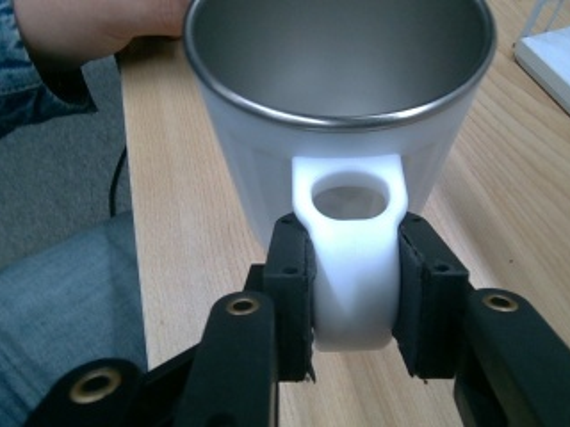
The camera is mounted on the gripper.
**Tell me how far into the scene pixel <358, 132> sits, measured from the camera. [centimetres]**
Roughly 7.8 cm from the viewpoint.

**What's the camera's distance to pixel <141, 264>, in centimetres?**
The depth is 18.4 cm.

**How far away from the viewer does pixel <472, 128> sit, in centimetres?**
It's about 21.1 cm away.

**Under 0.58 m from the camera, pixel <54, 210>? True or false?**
False.

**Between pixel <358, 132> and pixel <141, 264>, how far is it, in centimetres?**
The distance is about 13.9 cm.

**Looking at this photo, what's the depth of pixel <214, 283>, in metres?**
Estimated at 0.175 m.

